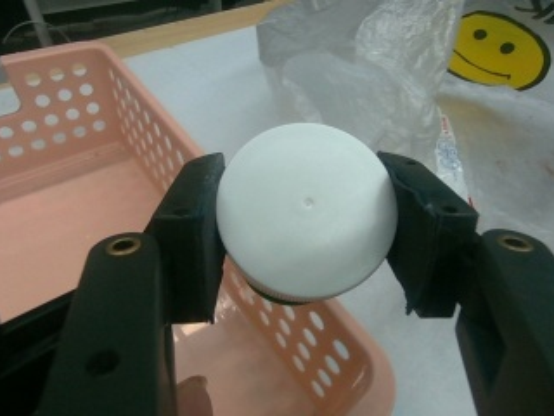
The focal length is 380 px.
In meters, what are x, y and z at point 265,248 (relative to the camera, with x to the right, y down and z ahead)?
(-0.002, 0.008, 0.076)

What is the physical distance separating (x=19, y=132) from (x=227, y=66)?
21.8 centimetres

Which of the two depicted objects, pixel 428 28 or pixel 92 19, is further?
pixel 92 19

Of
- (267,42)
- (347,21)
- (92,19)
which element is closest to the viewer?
(347,21)

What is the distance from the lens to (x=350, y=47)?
19.7 centimetres

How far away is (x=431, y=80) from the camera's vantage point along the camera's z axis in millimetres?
185

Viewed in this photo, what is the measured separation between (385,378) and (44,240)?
23.0 centimetres

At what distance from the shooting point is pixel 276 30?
0.837 feet

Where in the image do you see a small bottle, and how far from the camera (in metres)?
[305, 203], 0.077 metres

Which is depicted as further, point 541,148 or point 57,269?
point 541,148

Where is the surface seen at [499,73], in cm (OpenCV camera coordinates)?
(22.4, -13.5, 37.3)

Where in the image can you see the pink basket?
(16, 96)

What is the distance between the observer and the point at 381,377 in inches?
5.10

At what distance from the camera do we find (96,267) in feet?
0.203

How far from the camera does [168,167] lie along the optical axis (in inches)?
9.41

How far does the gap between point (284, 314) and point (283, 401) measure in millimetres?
52

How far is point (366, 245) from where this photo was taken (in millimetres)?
76

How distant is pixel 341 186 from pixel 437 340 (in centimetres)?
19.1

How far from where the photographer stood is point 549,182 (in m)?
0.327
